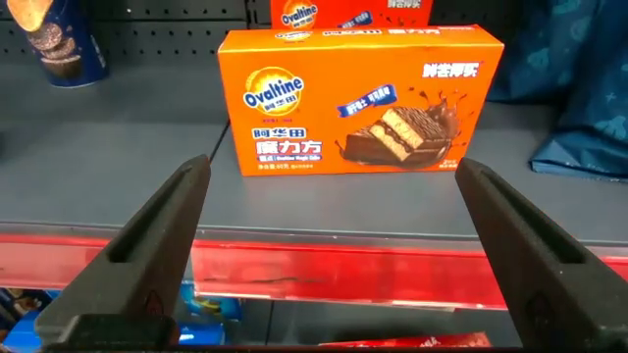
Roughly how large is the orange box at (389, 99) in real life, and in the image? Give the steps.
Real size ≈ 19.8 cm
Opposite edges: (226, 103), (483, 98)
Apparent size = √((483 − 226)² + (103 − 98)²) = 257 px
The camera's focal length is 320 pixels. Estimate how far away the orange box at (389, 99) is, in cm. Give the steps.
Depth = focal length × real size / apparent size = 320 × 19.8 / 257 = 24.7 cm
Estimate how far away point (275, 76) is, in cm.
23.4
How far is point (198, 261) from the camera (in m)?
0.244
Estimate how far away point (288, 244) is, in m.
0.238
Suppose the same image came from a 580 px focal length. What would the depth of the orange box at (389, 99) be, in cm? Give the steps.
Depth = focal length × real size / apparent size = 580 × 19.8 / 257 = 44.7 cm
